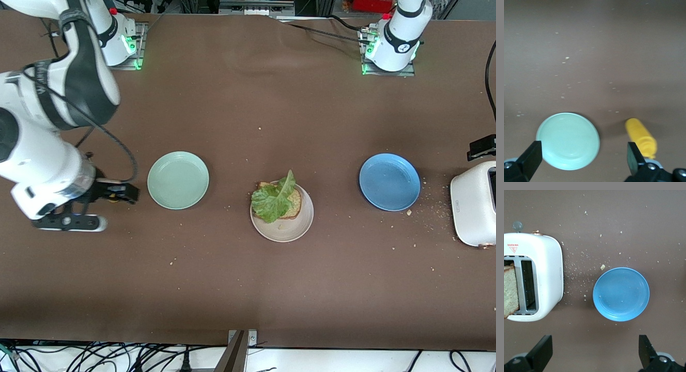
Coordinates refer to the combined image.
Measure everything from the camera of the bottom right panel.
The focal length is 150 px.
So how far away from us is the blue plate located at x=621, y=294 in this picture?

20.8 inches.

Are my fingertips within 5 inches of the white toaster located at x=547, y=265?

No.

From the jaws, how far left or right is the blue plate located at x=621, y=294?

2.7 inches right.

